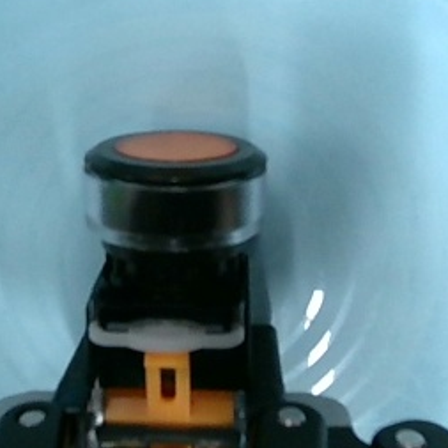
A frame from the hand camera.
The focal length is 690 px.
grip width for the orange switch seen at x=176, y=231 = 3 cm
